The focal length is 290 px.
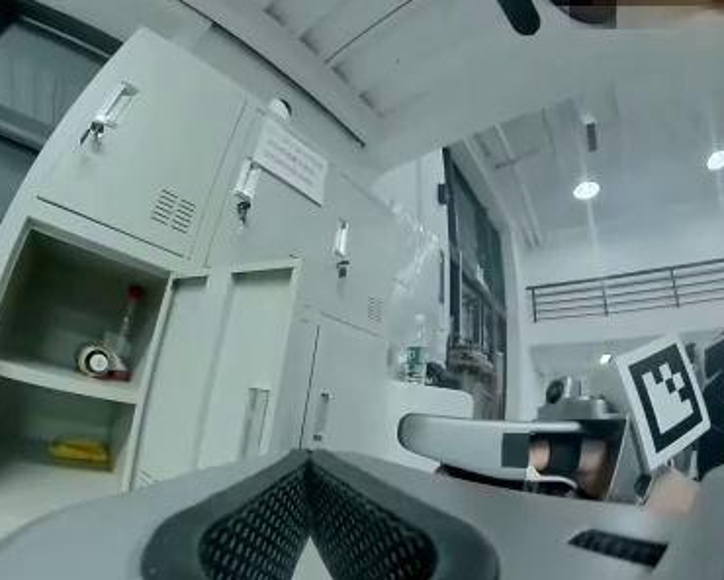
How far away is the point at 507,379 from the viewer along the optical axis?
4.97 m

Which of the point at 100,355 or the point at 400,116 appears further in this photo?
the point at 400,116

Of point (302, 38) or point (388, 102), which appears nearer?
point (302, 38)

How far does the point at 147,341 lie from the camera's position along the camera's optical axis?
502mm

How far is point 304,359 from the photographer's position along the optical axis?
621 millimetres

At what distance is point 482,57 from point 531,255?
5558mm

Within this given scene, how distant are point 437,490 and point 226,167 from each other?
2.041 ft

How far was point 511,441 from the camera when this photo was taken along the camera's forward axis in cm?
14.6

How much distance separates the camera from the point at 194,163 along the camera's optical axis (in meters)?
0.48

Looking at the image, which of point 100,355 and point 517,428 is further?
point 100,355

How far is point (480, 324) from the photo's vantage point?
4.11 m

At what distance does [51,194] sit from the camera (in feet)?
0.91

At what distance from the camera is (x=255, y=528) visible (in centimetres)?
6.4

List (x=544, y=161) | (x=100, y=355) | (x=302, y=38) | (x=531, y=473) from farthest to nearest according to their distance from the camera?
(x=544, y=161)
(x=302, y=38)
(x=100, y=355)
(x=531, y=473)

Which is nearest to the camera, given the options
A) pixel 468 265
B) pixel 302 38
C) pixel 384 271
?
pixel 384 271

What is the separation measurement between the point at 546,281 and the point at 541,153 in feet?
8.32

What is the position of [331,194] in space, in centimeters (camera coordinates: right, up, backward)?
(-7.8, 26.0, -78.5)

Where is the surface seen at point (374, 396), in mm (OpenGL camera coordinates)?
(41, -298, -803)

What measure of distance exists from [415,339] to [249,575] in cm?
96.0

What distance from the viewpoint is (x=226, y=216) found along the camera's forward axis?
1.702 feet

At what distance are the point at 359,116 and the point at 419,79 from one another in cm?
42.3

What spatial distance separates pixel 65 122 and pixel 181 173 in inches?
8.67

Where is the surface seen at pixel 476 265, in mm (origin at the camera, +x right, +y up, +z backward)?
(1707, 367, -4382)
